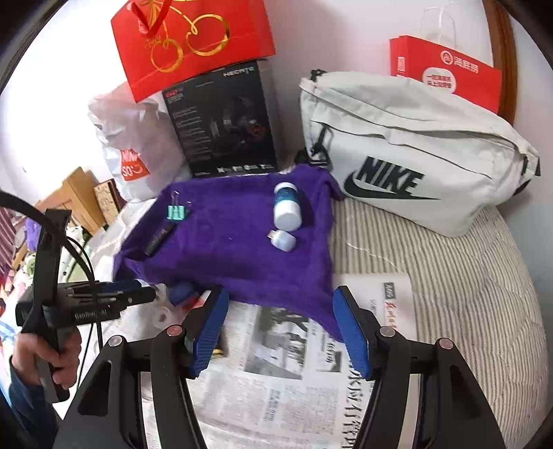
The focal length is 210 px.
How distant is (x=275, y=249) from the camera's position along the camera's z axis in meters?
0.282

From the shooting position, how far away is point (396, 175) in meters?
0.239

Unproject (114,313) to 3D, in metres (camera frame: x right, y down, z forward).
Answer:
(-0.151, 0.072, 0.140)

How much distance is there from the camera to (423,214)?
24.8 centimetres

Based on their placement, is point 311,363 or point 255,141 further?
point 255,141

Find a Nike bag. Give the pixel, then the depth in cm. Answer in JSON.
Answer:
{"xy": [414, 155], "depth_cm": 21.6}

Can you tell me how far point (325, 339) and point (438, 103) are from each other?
0.342 meters

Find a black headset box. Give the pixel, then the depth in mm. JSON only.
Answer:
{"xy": [225, 121], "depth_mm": 355}

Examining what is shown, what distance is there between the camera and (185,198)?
40.3 centimetres

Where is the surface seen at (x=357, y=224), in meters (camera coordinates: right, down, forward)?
(0.112, -0.015, 0.296)

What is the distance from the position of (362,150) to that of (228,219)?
0.232 meters

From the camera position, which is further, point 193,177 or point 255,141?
point 193,177

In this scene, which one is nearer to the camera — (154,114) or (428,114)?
(428,114)

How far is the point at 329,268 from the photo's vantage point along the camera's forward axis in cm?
22.8

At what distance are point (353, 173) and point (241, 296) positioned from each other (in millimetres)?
223

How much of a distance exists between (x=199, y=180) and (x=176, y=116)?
0.503ft

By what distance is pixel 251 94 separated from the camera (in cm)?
31.2

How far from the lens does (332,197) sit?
1.099 ft

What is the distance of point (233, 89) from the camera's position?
0.307 m
